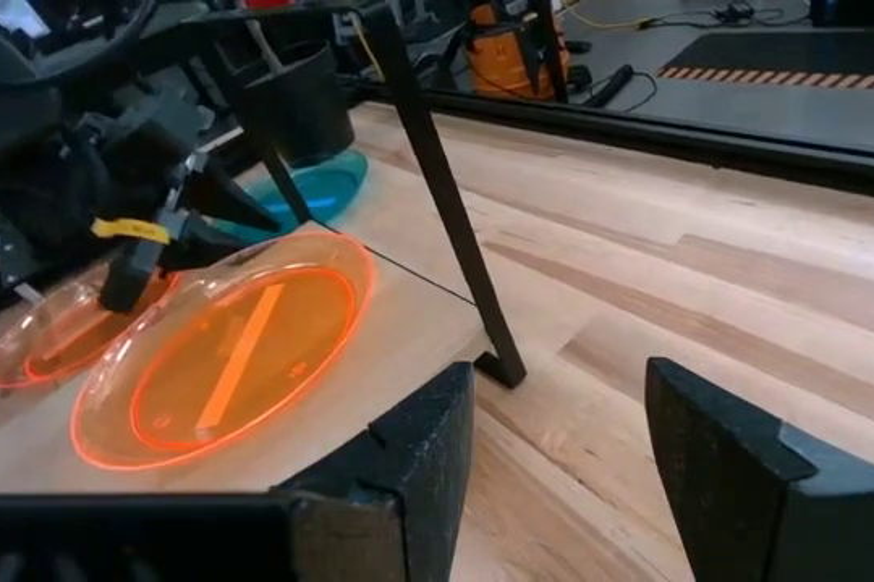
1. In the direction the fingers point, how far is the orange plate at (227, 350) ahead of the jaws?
14.9 centimetres along the approach axis.
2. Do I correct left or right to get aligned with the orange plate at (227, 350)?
Confirmed: left.
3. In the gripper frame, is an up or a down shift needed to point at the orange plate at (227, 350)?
It's down in the gripper's frame.
